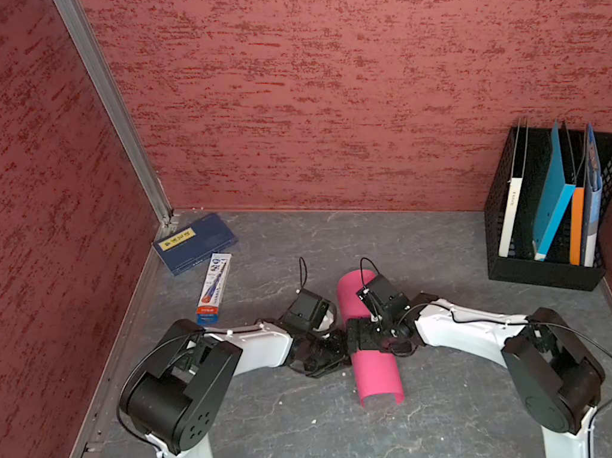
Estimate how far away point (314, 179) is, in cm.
118.0
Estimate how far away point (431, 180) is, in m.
1.189
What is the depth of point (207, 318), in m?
1.015
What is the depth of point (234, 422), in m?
0.866
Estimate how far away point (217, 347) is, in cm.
51.1
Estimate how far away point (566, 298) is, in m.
1.062
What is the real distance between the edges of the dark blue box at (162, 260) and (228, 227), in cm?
18.7
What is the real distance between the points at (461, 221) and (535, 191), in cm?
22.6
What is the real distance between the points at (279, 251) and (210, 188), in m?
0.278
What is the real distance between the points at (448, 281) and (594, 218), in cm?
35.2
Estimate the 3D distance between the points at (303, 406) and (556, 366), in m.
0.523
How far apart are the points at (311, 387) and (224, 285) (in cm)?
34.2
